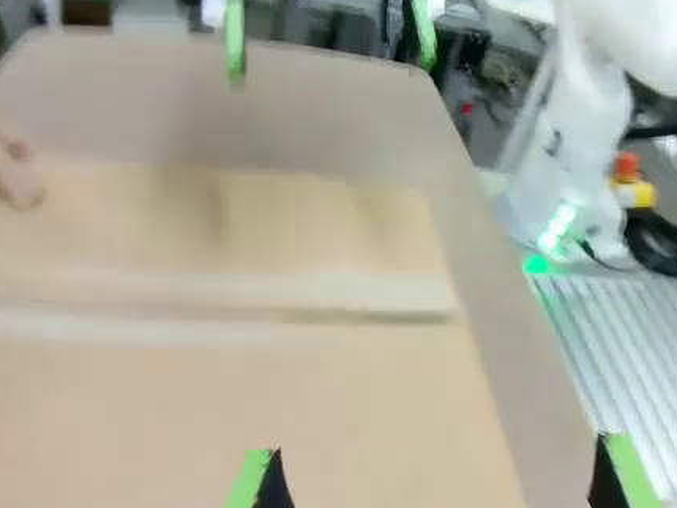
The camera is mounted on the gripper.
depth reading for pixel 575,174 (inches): 27.3
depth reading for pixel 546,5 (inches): 67.6
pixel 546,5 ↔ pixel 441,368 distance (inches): 71.5
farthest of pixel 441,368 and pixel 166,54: pixel 166,54
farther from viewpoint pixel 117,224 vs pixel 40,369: pixel 117,224
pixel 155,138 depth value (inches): 22.2
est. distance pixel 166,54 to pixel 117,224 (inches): 19.1
